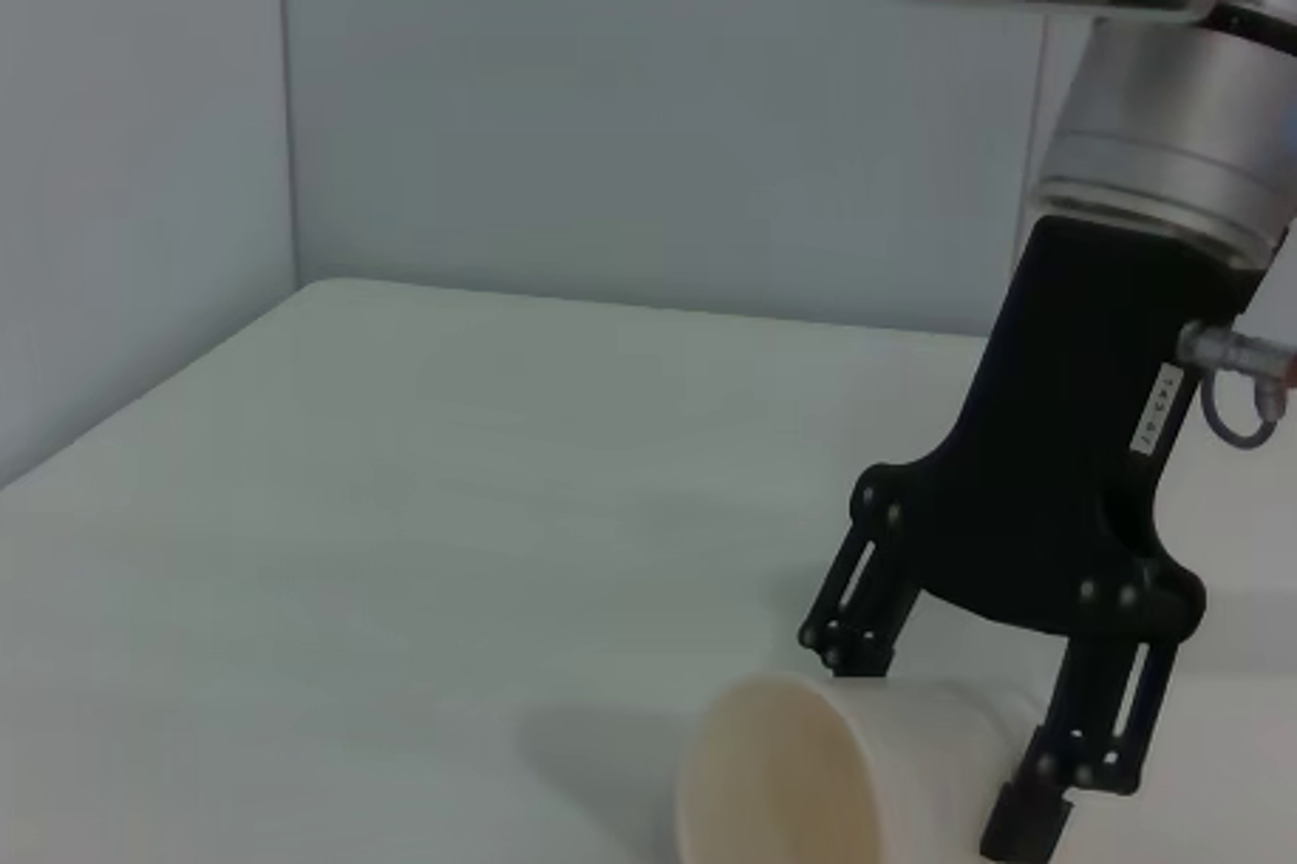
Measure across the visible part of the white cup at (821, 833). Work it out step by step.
Actual span ≈ 7.1 cm
Edges: (678, 826), (978, 842)
Apparent span = √((978 - 678)² + (842 - 826)²) = 300 px
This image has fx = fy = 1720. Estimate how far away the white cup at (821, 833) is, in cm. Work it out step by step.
Distance from the camera = focal length × actual span / apparent span = 1720 × 7.1 / 300 = 40.7 cm
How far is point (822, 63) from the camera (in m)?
0.86
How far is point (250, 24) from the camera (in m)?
0.89
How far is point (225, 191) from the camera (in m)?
0.88
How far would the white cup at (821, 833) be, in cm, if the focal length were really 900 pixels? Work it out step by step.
Distance from the camera = focal length × actual span / apparent span = 900 × 7.1 / 300 = 21.3 cm
